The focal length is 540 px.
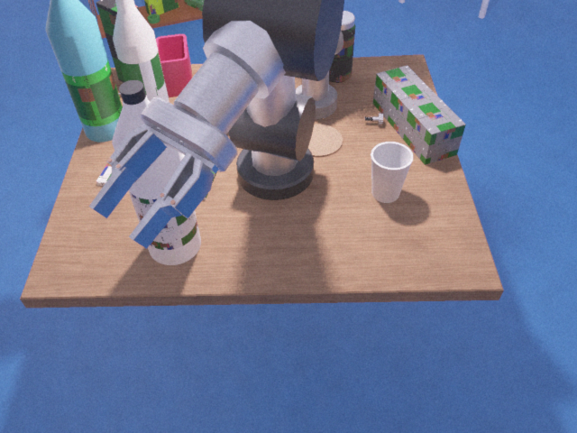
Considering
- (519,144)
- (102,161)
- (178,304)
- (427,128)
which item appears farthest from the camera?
(519,144)

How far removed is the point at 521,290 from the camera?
61.12 inches

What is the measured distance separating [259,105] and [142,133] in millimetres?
316

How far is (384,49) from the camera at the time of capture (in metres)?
2.39

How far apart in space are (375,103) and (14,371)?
1.15 m

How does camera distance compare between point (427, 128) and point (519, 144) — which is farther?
point (519, 144)

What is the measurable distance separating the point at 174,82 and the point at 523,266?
3.679 ft

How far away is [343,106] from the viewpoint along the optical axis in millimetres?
1125

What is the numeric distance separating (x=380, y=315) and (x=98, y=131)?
89.4cm

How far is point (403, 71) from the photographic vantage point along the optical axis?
1.08m

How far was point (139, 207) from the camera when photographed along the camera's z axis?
0.77m

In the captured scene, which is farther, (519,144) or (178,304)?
(519,144)

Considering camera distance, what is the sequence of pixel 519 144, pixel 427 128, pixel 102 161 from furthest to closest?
pixel 519 144 → pixel 102 161 → pixel 427 128

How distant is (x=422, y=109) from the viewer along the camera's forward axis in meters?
0.99

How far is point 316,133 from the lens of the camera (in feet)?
3.49

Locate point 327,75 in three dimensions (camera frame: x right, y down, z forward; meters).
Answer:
(0.076, -0.274, 1.054)

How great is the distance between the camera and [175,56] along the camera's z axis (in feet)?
3.94

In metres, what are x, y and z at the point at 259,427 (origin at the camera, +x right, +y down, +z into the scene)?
(-0.071, 0.509, 1.300)

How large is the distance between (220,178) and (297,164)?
0.15 metres

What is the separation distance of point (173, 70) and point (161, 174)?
474 mm

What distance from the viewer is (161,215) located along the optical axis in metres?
0.50

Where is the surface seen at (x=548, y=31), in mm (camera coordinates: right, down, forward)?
(1144, -817, 2447)
